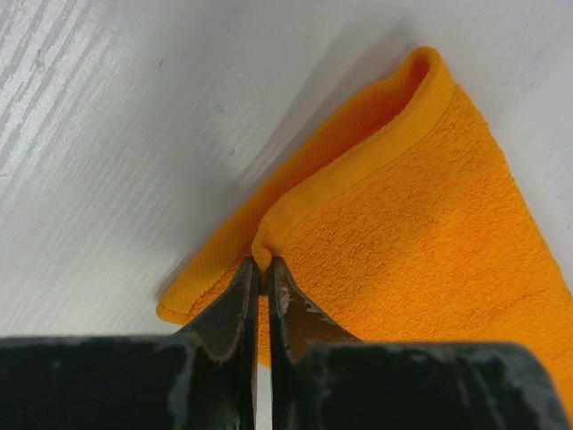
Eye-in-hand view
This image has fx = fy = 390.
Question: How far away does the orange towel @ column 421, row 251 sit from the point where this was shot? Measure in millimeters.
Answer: 170

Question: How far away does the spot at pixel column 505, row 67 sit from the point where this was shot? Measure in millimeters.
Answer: 154

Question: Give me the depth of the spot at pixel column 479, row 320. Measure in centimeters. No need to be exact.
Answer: 20

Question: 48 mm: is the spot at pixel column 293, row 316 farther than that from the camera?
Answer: Yes.

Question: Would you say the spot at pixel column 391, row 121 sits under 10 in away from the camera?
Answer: Yes.

